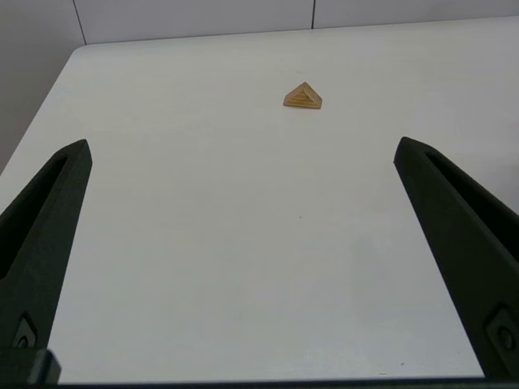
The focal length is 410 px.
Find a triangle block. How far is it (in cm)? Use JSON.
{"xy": [304, 98], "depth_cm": 51.7}
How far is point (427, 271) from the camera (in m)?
0.328
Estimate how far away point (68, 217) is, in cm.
9.6
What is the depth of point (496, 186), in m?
0.395
